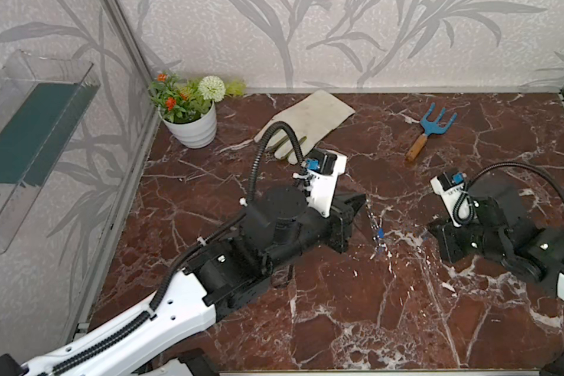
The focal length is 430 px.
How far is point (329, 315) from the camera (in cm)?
85.1
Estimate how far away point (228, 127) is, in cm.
116.8
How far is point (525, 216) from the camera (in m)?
0.622
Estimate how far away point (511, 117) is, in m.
1.196
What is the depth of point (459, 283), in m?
0.892
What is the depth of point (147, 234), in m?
0.964
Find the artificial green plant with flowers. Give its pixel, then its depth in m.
(175, 104), 0.995 m
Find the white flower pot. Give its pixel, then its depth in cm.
(200, 132), 105.9 cm
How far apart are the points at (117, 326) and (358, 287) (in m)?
0.516
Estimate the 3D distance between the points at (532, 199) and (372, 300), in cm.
45.1
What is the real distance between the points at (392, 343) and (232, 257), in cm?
42.8
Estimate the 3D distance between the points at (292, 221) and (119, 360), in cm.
22.4
